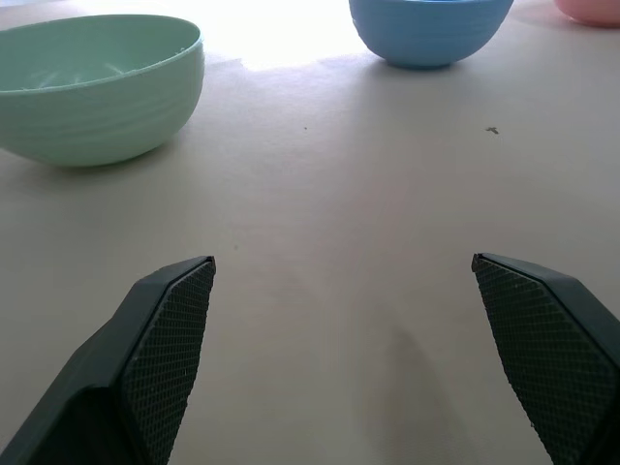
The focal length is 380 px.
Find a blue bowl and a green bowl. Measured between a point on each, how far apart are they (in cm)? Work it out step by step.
Blue bowl: at (410, 33), depth ≈ 27.3 cm
Green bowl: at (98, 89), depth ≈ 16.9 cm
Offset in the image plane ≈ 18.5 cm
Depth offset = 27.3 - 16.9 = 10.4 cm
Straight-line distance = sqrt(offset in the image plane^2 + depth offset^2) = sqrt(18.5^2 + 10.4^2) = 21.2 cm
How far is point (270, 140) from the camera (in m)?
0.24
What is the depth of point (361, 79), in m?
0.30
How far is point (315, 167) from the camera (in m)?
0.21
